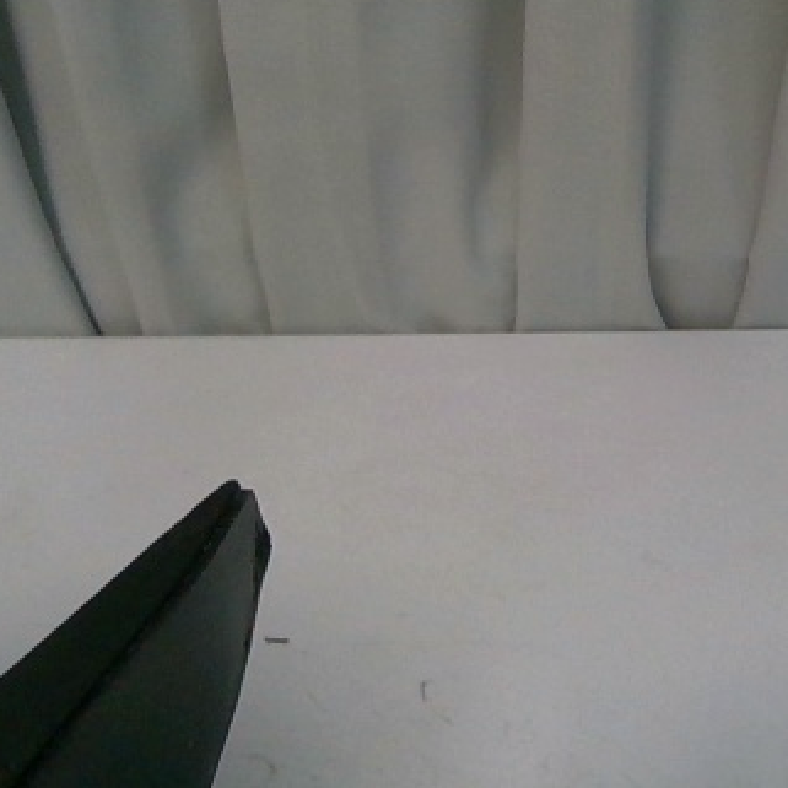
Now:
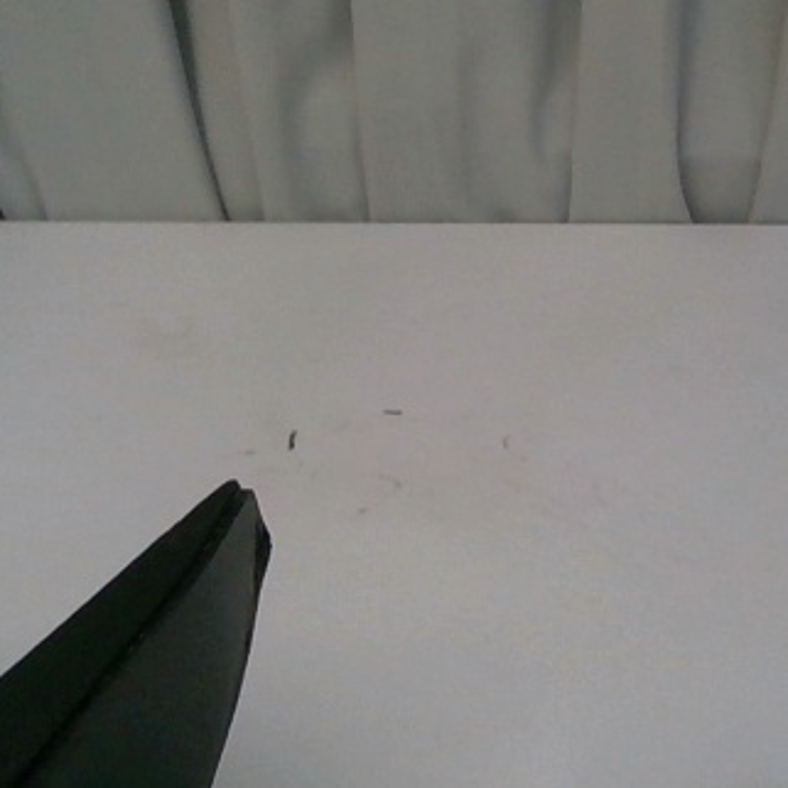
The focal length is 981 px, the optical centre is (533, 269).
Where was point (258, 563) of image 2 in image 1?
on the gripper
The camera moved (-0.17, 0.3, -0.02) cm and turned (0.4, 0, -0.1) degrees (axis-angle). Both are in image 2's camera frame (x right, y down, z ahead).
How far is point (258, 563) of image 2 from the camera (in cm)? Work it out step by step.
Same point in image 1: it moves with the camera, so can't triangulate
Depth ~ 10.3 cm
